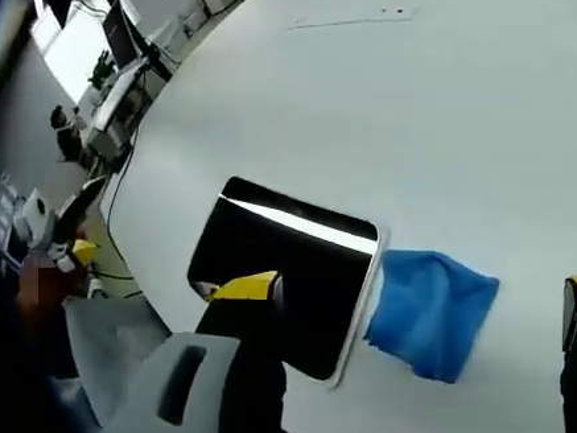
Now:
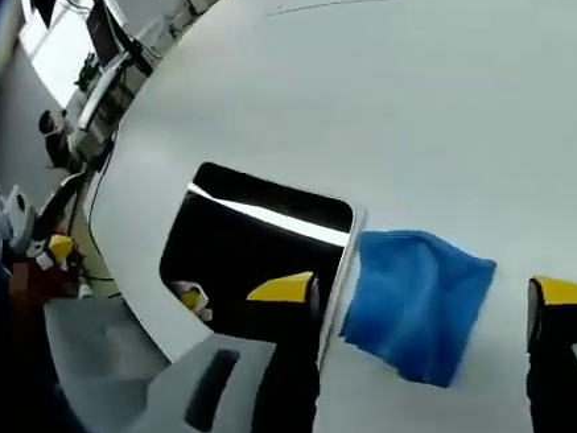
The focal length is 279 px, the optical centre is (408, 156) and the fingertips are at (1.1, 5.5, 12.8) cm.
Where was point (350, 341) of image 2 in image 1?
[373, 343]
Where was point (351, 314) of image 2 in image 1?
[375, 320]
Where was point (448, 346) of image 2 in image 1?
[455, 348]
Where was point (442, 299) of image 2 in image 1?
[452, 309]
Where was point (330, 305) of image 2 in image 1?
[357, 311]
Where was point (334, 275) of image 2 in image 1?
[361, 285]
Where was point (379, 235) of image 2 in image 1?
[400, 254]
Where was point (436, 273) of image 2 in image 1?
[447, 288]
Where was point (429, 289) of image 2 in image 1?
[441, 300]
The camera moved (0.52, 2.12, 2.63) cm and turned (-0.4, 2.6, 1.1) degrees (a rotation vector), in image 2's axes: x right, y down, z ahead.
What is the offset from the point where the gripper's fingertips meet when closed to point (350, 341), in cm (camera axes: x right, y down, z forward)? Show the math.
Match in image 1: (373, 343)
Lens distortion: too large to triangulate
Depth by eye ≈ 15.0 cm
Right of the camera ≈ -3.8 cm
Down from the camera ≈ 12.1 cm
Offset = (right, down, depth) - fingertips = (-3.8, 12.1, 15.0) - (1.1, 5.5, 12.8) = (-4.9, 6.6, 2.2) cm
Between the fingers? no
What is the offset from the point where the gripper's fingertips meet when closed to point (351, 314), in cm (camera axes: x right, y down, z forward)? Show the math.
Match in image 1: (375, 320)
Lens distortion: too large to triangulate
Depth by eye ≈ 15.8 cm
Right of the camera ≈ -3.7 cm
Down from the camera ≈ 10.3 cm
Offset = (right, down, depth) - fingertips = (-3.7, 10.3, 15.8) - (1.1, 5.5, 12.8) = (-4.8, 4.8, 3.0) cm
Between the fingers? no
